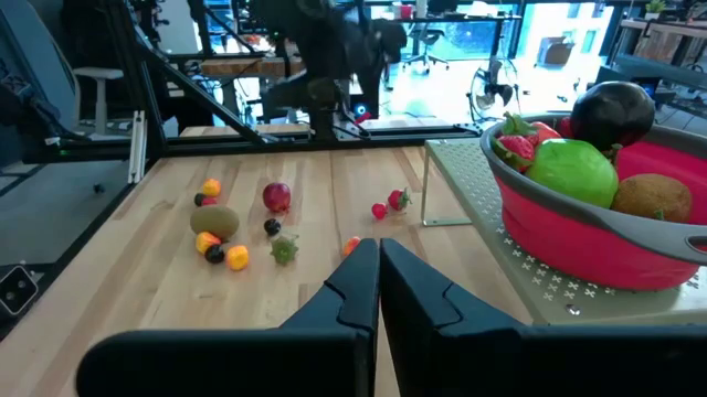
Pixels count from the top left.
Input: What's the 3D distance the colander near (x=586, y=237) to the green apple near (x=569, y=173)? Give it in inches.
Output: 2.2 in
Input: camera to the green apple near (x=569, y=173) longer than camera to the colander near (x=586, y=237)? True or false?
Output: True
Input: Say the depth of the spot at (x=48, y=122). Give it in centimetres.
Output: 73.7 cm
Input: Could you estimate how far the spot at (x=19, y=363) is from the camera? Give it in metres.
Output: 0.358 m
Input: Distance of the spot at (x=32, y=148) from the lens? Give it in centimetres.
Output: 75.1 cm
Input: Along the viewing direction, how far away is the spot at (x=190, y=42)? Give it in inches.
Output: 75.2 in
